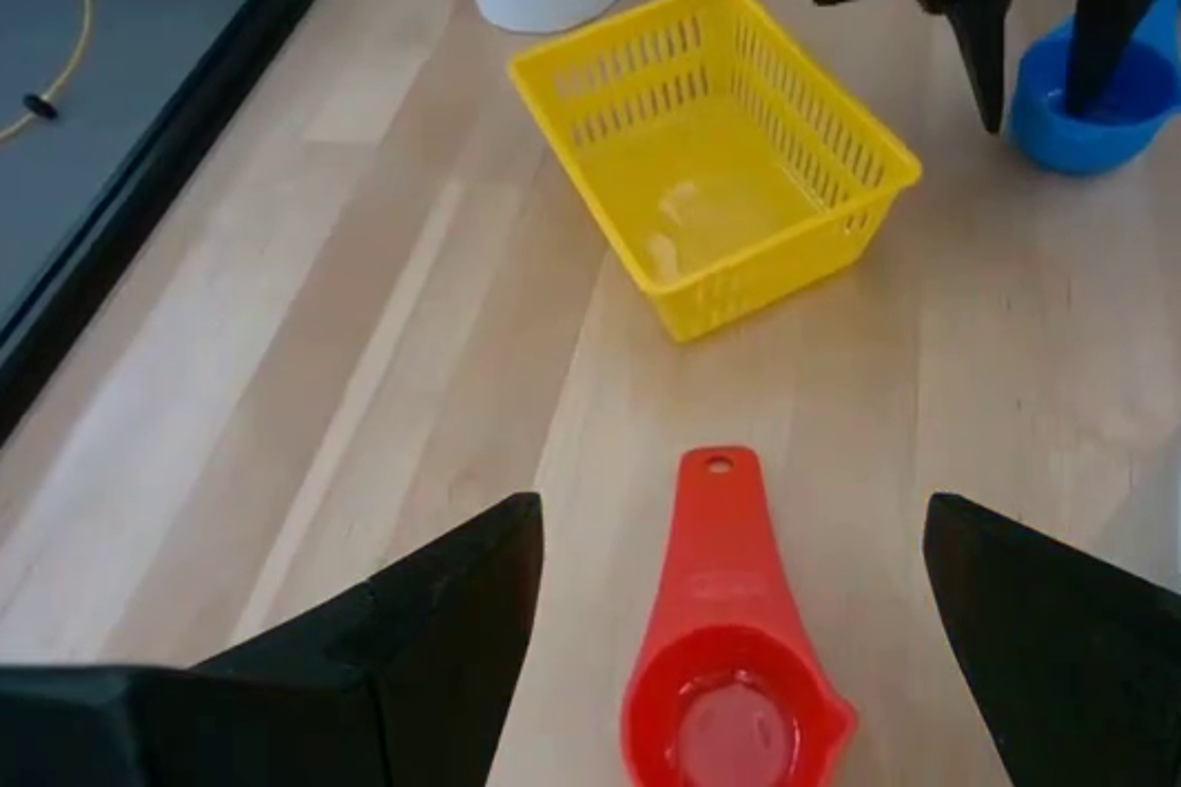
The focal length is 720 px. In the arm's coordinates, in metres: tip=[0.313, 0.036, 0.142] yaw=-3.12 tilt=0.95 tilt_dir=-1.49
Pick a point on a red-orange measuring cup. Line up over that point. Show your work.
Red-orange measuring cup: pixel (738, 719)
Spot straight below the gripper: (733, 705)
Error right in the picture ~ 0.002 m
Error up in the picture ~ -0.004 m
Picture right, in the arm's axes = (cos(yaw), sin(yaw)) = (cos(-3.12), sin(-3.12)) = (-1.000, -0.022)
Picture up, in the arm's axes = (-sin(yaw), cos(yaw)) = (0.022, -1.000)
Move = error right * picture right + error up * picture up = 0.002 * (-1.000, -0.022) + (-0.004) * (0.022, -1.000) = (-0.002, 0.004) m
Target = tip + move = (0.313, 0.036) + (-0.002, 0.004) = (0.311, 0.040) m
Length of the move = sqrt((-0.002)**2 + 0.004**2) = 0.004 m
Already lined up (within 0.02 m)? 0.004 < 0.02, so yes
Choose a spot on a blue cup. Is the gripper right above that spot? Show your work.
Blue cup: pixel (1073, 145)
Spot straight below the gripper: (733, 705)
Error right in the picture ~ 0.156 m
Error up in the picture ~ 0.212 m
Picture right, in the arm's axes = (cos(yaw), sin(yaw)) = (cos(-3.12), sin(-3.12)) = (-1.000, -0.022)
Picture up, in the arm's axes = (-sin(yaw), cos(yaw)) = (0.022, -1.000)
Move = error right * picture right + error up * picture up = 0.156 * (-1.000, -0.022) + 0.212 * (0.022, -1.000) = (-0.151, -0.215) m
Target = tip + move = (0.313, 0.036) + (-0.151, -0.215) = (0.162, -0.179) m
Length of the move = sqrt((-0.151)**2 + (-0.215)**2) = 0.263 m
Lined up (within 0.02 m)? 0.263 >= 0.02, so no
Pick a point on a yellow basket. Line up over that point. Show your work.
Yellow basket: pixel (738, 174)
Spot straight below the gripper: (733, 705)
Error right in the picture ~ 0.015 m
Error up in the picture ~ 0.235 m
Picture right, in the arm's axes = (cos(yaw), sin(yaw)) = (cos(-3.12), sin(-3.12)) = (-1.000, -0.022)
Picture up, in the arm's axes = (-sin(yaw), cos(yaw)) = (0.022, -1.000)
Move = error right * picture right + error up * picture up = 0.015 * (-1.000, -0.022) + 0.235 * (0.022, -1.000) = (-0.010, -0.235) m
Target = tip + move = (0.313, 0.036) + (-0.010, -0.235) = (0.303, -0.199) m
Length of the move = sqrt((-0.010)**2 + (-0.235)**2) = 0.235 m
Already lined up (within 0.02 m)? 0.235 >= 0.02, so no
